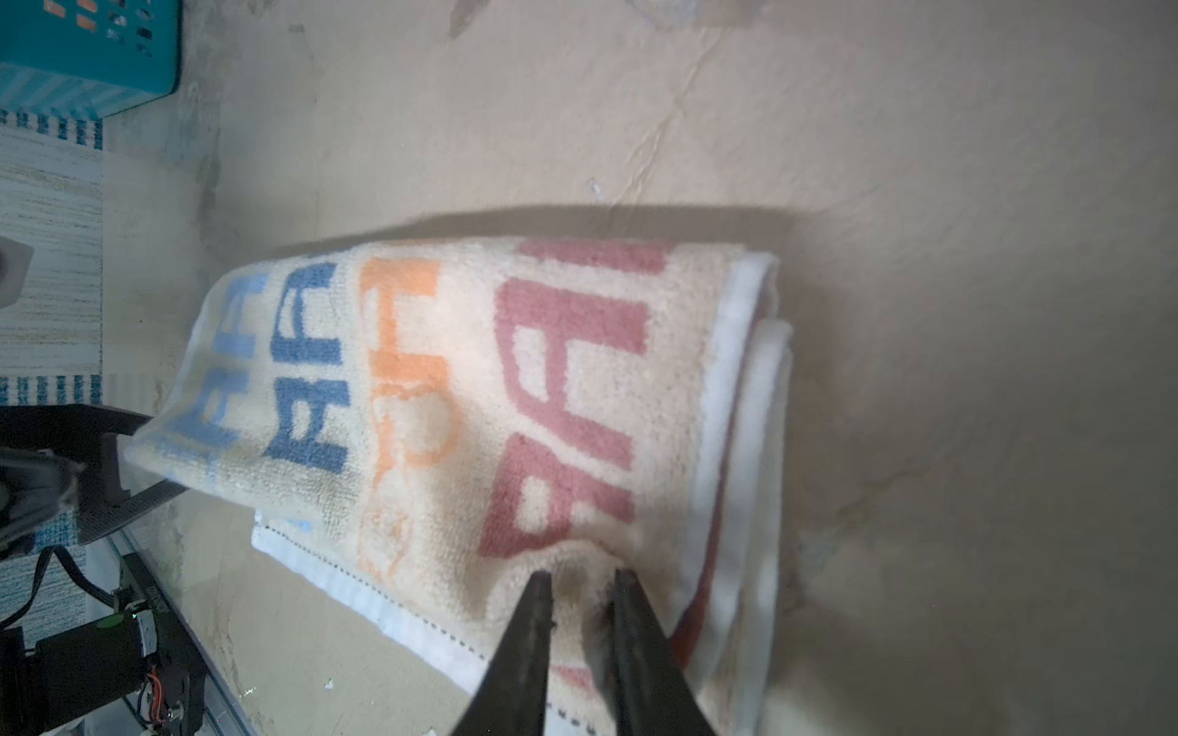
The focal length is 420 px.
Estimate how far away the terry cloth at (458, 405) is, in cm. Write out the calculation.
True size ≈ 14.0 cm
Edge pixels: (451, 677), (463, 241)
Size in the image = √((463 - 451)² + (677 - 241)²) = 436 px
Depth = focal length × true size / size in the image = 420 × 14.0 / 436 = 13.5 cm
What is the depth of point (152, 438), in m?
0.20
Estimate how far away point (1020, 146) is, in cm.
7.4
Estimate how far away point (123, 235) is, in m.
0.41
